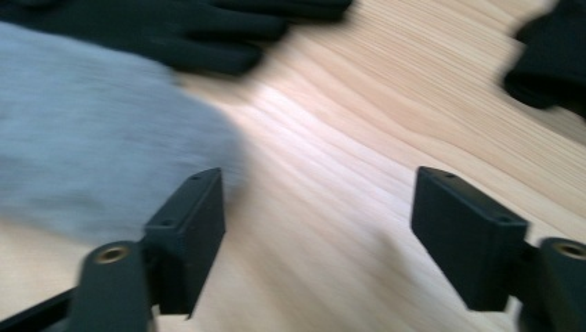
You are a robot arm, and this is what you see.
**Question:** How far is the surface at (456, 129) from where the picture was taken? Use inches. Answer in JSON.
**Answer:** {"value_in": 5.6}

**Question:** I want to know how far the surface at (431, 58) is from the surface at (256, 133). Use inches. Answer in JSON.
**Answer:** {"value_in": 4.1}

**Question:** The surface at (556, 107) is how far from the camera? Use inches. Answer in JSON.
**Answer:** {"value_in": 5.6}

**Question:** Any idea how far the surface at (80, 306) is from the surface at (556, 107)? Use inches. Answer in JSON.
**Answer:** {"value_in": 7.6}

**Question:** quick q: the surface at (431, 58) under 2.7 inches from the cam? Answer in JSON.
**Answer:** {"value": false}

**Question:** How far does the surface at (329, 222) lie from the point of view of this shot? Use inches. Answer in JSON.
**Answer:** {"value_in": 4.9}

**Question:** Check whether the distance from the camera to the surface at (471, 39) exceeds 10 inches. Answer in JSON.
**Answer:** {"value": false}

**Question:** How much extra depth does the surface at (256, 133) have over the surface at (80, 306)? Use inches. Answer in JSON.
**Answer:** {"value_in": 3.9}

